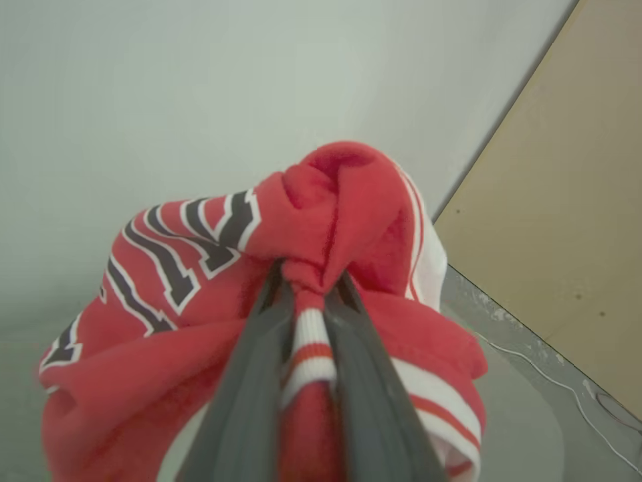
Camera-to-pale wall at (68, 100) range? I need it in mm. 342
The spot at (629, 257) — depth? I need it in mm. 869
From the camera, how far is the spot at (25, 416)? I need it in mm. 252
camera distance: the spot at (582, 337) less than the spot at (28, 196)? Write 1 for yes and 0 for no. 0
